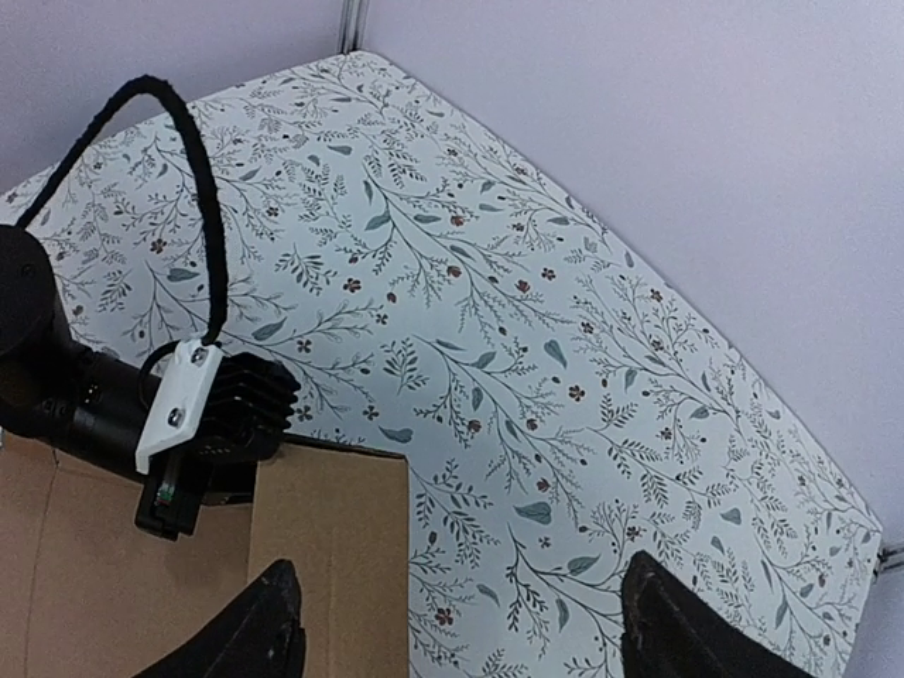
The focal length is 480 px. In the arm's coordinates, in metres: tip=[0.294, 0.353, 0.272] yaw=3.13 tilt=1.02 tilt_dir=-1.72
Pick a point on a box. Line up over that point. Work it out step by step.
Box: pixel (102, 596)
Spot straight below the gripper: (411, 595)
Error right in the image ≈ -0.205 m
Error up in the image ≈ -0.026 m
Image right, in the arm's axes = (cos(yaw), sin(yaw)) = (cos(3.13), sin(3.13)) = (-1.000, 0.012)
Image up, in the arm's axes = (-sin(yaw), cos(yaw)) = (-0.012, -1.000)
Move = error right × image right + error up × image up = -0.205 × (-1.000, 0.012) + (-0.026) × (-0.012, -1.000) = (0.205, 0.024) m
Target = tip + move = (0.294, 0.353) + (0.205, 0.024) = (0.499, 0.377) m
Length of the move = √(0.205² + 0.024²) = 0.206 m
Lined up to begin with (within 0.02 m)? 0.206 ≥ 0.02, so no
